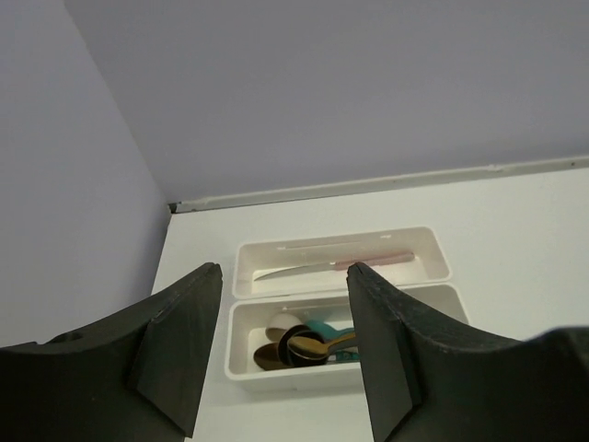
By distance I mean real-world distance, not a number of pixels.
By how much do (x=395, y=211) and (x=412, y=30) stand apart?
0.270 meters

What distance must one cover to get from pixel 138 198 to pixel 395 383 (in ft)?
1.963

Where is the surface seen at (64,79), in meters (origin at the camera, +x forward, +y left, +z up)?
(0.437, 0.285, 0.180)

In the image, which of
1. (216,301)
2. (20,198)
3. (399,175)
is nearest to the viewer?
(216,301)

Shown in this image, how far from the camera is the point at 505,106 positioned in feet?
1.952

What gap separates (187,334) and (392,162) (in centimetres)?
62.2

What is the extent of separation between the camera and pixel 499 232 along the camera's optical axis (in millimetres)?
547

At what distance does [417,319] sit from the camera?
0.276 feet

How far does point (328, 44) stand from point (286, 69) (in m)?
0.070

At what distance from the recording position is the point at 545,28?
0.506 m

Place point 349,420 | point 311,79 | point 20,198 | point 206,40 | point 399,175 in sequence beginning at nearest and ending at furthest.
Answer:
point 20,198
point 349,420
point 206,40
point 311,79
point 399,175

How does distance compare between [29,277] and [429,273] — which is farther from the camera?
[429,273]

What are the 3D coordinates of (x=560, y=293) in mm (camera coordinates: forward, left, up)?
(465, -345, -88)

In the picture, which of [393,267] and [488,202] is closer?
[393,267]

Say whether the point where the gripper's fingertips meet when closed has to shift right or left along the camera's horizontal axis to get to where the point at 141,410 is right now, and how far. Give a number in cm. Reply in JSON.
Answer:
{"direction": "left", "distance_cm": 2.7}

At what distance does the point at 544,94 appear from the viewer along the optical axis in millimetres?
580

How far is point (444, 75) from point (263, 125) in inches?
11.68

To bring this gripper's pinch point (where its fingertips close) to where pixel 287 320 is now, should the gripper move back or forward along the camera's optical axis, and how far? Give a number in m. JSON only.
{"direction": "forward", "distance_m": 0.282}

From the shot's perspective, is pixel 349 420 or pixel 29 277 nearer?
pixel 29 277

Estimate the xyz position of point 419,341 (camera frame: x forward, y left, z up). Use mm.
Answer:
(65, -22, -21)

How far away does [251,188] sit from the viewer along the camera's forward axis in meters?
0.696

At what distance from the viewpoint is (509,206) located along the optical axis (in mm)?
583

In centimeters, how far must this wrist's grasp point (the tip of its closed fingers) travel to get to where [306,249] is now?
36.5

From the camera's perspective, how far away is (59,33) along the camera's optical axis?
43.5 centimetres

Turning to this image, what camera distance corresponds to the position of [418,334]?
7.0 centimetres

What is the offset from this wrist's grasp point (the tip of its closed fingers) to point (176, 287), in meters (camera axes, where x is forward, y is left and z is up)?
(-0.038, 0.032, -0.003)

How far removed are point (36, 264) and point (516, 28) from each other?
0.674m
